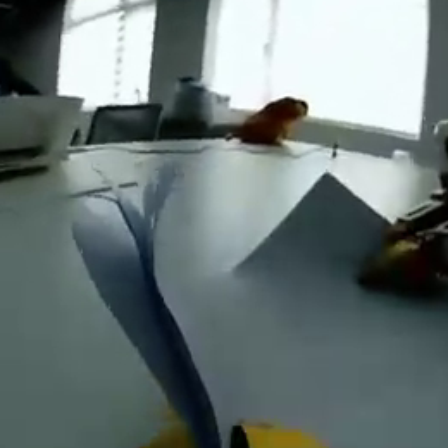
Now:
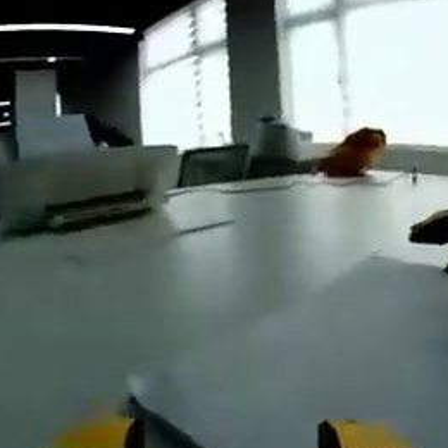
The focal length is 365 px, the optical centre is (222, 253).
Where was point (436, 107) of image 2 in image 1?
[364, 86]
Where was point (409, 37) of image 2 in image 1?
[346, 14]
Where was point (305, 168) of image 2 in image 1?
[219, 132]
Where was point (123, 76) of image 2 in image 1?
[45, 27]
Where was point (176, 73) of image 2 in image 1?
[100, 27]
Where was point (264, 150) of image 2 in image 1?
[178, 111]
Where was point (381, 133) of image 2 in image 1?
[304, 104]
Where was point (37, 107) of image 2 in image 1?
out of view
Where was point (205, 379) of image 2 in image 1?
[67, 413]
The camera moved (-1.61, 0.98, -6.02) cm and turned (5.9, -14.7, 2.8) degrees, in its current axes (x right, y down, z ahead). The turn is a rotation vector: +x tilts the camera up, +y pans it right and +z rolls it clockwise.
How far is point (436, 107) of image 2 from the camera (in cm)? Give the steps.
In image 1: (364, 86)
Lens distortion: too large to triangulate
Depth by eye ≈ 193.8 cm
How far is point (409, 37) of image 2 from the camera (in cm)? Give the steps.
In image 1: (346, 14)
Lens distortion: too large to triangulate
Depth by eye ≈ 191.6 cm
